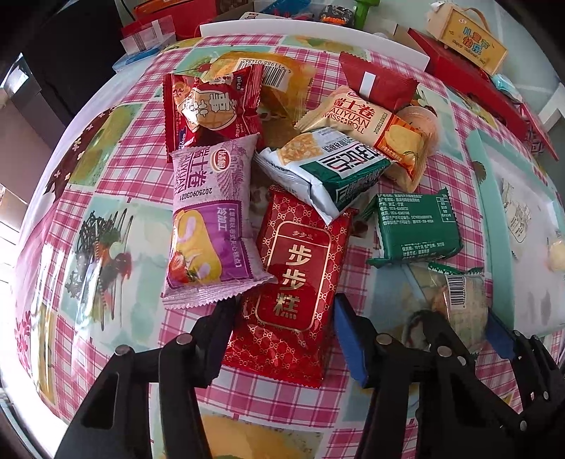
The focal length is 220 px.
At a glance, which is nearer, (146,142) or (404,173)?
(404,173)

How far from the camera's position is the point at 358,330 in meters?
0.086

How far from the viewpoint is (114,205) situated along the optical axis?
0.142 metres

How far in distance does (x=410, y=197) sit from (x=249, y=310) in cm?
11.7

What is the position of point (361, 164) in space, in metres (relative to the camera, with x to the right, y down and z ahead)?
(0.045, -0.045, 0.111)

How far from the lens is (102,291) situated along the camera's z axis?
12.0cm

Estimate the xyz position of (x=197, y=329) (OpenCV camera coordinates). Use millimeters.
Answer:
(-36, 37, 83)

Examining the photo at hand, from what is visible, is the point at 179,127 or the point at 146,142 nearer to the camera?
the point at 179,127

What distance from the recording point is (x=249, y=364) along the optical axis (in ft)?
0.337

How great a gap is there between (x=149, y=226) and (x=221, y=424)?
14.4cm

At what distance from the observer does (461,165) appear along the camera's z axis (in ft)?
0.535

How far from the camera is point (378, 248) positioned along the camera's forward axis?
13.4cm

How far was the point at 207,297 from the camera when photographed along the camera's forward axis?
0.099 metres

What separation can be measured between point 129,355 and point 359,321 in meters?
0.102

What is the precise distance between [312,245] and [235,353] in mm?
74

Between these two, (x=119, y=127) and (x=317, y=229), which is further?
(x=119, y=127)

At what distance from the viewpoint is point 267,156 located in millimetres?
122

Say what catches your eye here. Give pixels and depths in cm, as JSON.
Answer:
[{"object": "red gold-patterned cake pack", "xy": [292, 282], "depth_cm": 11.6}, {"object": "purple Swiss roll pack", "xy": [208, 226], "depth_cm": 9.7}, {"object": "pink checked tablecloth", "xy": [117, 176], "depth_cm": 15.1}]
